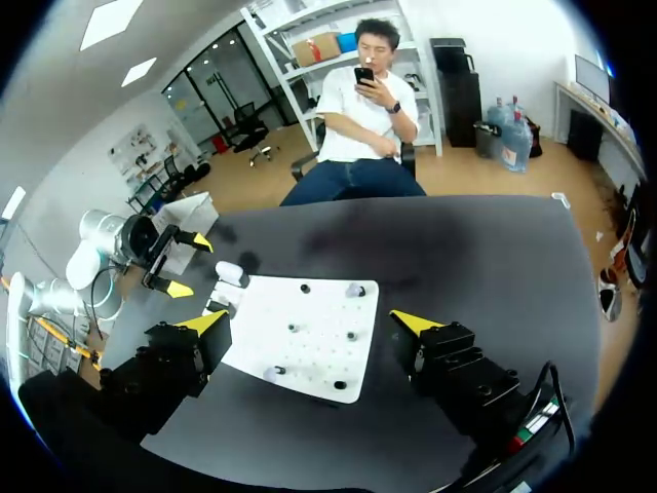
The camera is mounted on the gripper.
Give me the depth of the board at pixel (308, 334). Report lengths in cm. approx. 26.3 cm
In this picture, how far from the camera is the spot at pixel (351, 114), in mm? approx. 884 mm
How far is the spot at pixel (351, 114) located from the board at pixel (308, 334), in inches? approx. 37.6 in
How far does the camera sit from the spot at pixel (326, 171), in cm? approx. 94.9 cm
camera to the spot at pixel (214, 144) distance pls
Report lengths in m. approx. 4.010 m
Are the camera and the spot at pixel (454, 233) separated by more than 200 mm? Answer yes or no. yes
